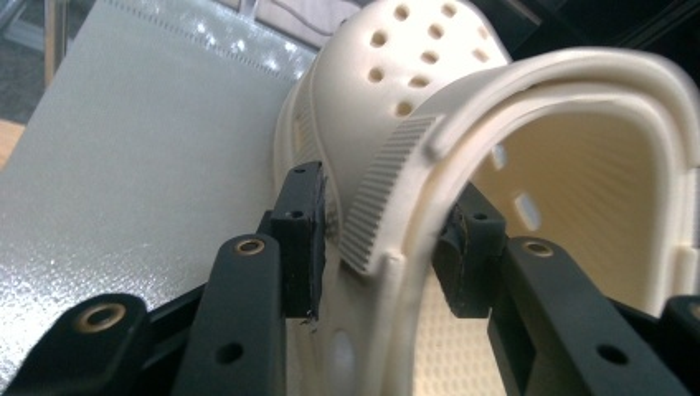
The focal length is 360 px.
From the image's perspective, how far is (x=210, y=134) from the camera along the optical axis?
0.154m

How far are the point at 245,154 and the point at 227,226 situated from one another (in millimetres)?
37

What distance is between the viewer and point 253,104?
6.89 inches

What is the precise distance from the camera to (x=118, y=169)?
126mm

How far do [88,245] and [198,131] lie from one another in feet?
0.203

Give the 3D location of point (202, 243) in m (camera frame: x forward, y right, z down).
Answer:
(0.131, -0.054, 0.016)

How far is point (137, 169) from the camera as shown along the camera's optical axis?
5.12 inches

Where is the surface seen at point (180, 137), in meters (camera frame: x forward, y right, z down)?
(0.145, -0.069, -0.025)

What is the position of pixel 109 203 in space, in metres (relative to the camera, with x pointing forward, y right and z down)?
(0.120, -0.081, 0.002)

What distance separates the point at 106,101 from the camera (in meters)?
0.135

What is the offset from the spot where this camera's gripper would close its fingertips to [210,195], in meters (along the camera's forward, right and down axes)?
(0.033, -0.060, 0.004)

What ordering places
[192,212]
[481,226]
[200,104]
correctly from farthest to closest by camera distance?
1. [200,104]
2. [192,212]
3. [481,226]

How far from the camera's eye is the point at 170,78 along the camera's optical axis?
0.156 meters

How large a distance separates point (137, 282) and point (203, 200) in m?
0.038

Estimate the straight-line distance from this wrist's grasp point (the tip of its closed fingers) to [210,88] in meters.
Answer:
0.102

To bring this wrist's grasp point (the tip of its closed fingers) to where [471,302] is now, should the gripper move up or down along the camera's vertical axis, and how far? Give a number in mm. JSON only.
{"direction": "down", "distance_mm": 27}

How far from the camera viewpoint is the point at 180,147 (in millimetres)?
143

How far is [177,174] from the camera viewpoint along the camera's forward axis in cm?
13.8

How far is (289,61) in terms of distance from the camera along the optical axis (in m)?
0.205

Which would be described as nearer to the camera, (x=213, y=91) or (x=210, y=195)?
(x=210, y=195)

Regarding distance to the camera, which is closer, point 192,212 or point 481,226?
point 481,226

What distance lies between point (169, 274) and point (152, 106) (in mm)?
71

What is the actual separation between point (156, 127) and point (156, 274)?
2.36 inches

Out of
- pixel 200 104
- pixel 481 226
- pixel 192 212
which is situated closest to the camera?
pixel 481 226

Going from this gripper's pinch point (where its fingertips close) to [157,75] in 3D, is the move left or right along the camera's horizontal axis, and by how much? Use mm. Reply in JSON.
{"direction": "left", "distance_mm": 87}

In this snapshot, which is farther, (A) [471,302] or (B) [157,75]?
(B) [157,75]

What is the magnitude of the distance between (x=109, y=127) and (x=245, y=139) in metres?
0.052
